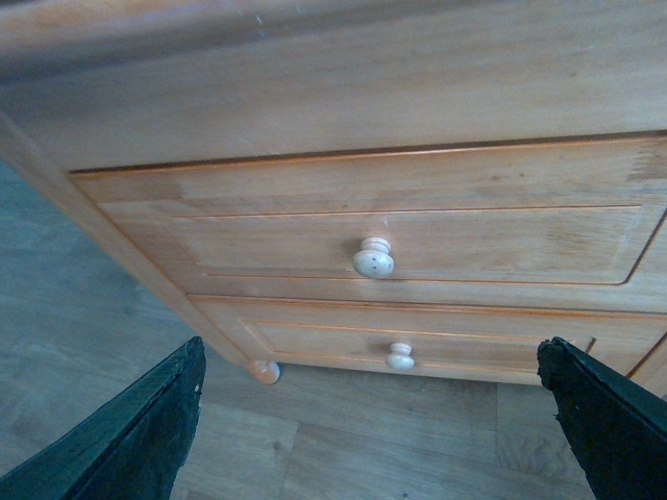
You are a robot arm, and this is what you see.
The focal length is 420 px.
Prompt: How far and in which direction is the round pale knob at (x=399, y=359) from the gripper's fingertips? Give it as x, y, z in mm using camera axes x right, y down, z forward.
Response: 48, 66, 251

